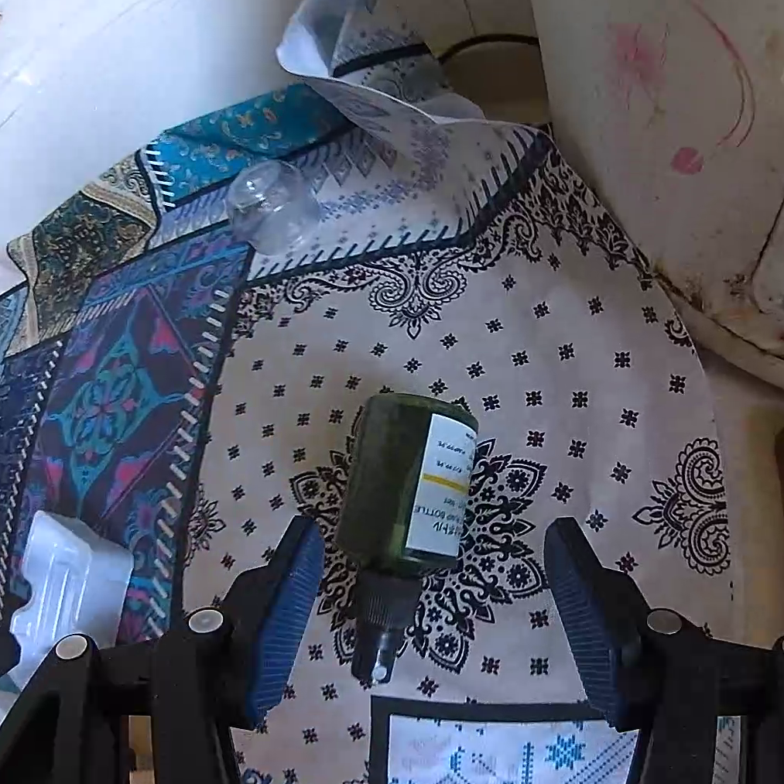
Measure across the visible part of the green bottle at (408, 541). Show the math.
Real size ≈ 3.9 cm
Edges: (337, 527), (459, 551)
Size in pixels = √((459 − 337)² + (551 − 527)²) = 124 px
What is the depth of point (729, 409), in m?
0.150
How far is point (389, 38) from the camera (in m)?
0.178
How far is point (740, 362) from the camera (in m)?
0.134
